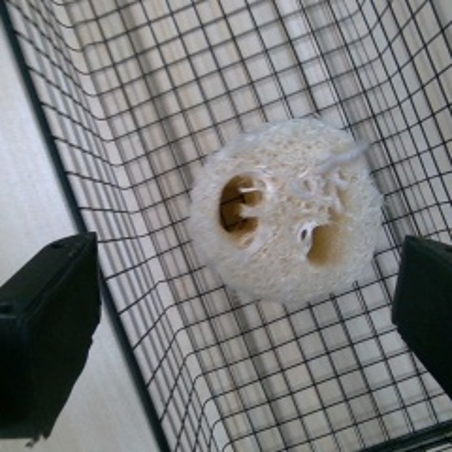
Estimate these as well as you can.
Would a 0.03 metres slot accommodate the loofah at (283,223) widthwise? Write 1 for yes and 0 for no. 0
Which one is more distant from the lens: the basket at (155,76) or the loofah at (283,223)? the basket
